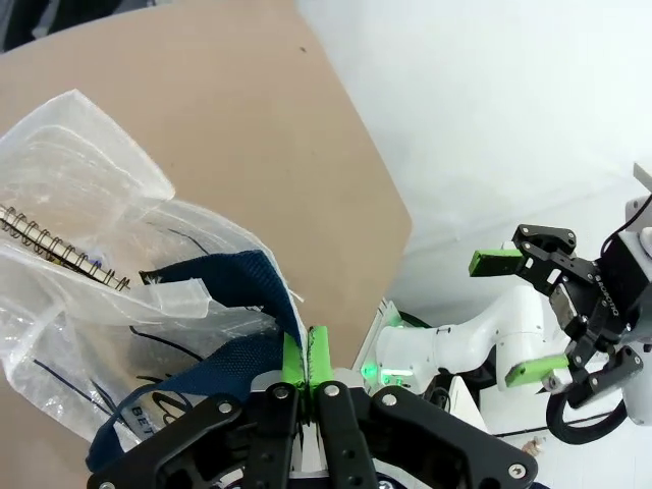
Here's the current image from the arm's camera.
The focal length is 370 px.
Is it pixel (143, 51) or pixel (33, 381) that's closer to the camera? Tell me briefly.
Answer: That would be pixel (33, 381).
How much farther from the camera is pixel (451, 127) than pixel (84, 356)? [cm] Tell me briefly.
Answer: It's 92.0 centimetres deeper.
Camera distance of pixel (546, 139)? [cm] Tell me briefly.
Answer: I'd say 104.7 centimetres.
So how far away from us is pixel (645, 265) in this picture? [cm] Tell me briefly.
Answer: 18.2 centimetres from the camera.
